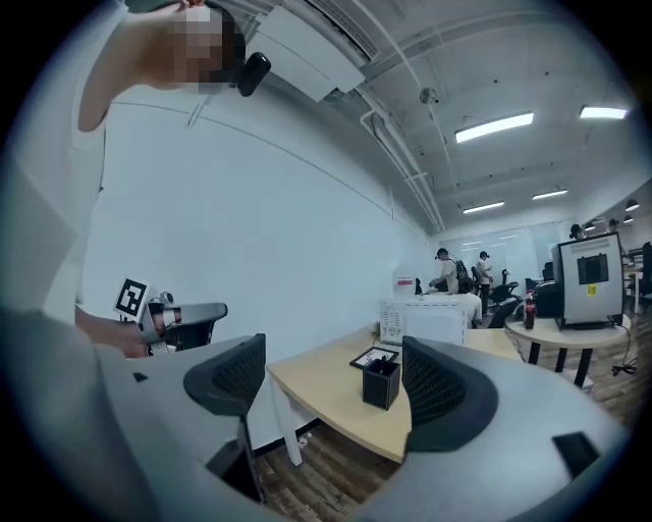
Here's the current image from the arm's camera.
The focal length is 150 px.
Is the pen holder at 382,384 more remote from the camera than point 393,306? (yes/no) no
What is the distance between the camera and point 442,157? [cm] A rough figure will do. about 267 centimeters
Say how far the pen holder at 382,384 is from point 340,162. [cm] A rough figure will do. about 189 centimeters
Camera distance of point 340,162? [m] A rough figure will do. about 1.56 meters
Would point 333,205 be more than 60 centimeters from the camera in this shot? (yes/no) yes
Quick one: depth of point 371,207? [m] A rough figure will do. about 1.90 meters
